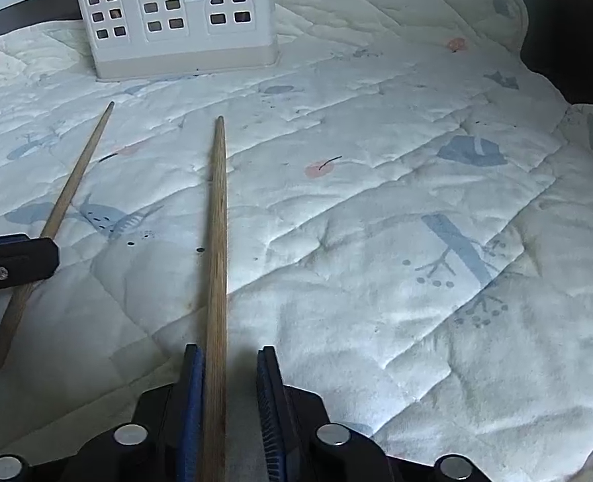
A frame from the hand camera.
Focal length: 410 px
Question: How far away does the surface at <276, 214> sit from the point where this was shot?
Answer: Roughly 185 millimetres from the viewpoint.

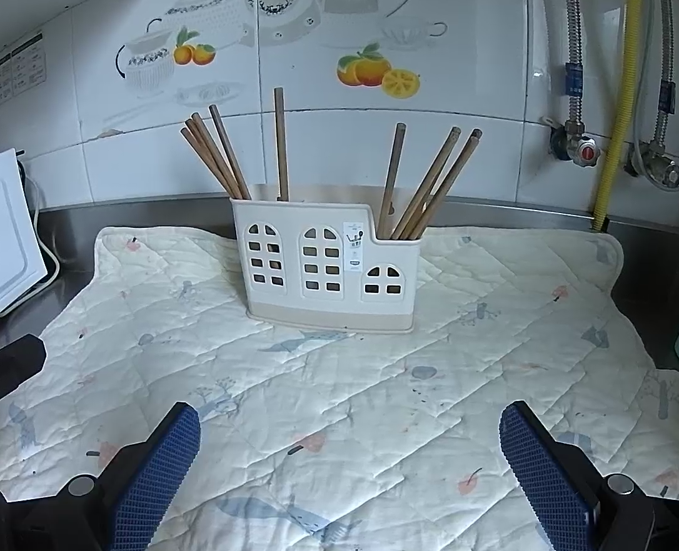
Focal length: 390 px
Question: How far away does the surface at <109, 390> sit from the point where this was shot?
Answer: Roughly 325 millimetres from the viewpoint.

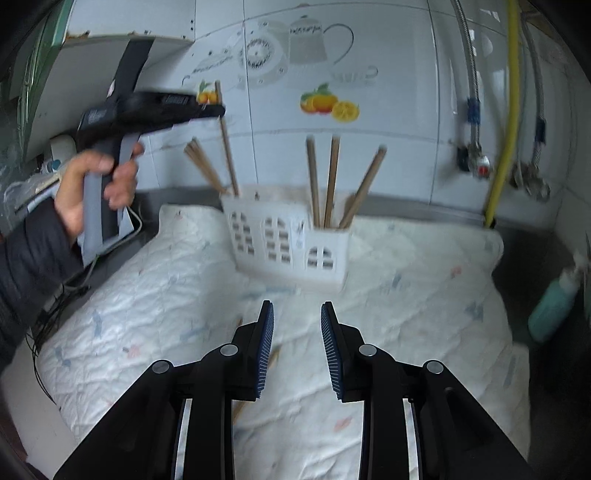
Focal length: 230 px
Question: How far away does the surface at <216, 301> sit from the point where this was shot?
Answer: Roughly 334 millimetres from the viewpoint.

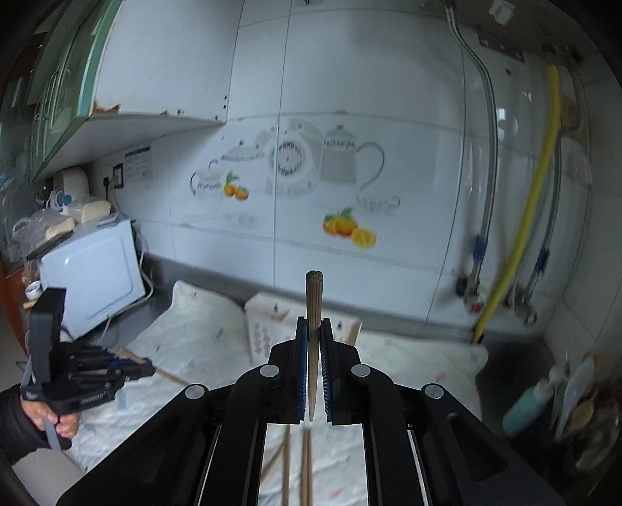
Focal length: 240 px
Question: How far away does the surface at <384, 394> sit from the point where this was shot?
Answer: Roughly 65 millimetres from the viewpoint.

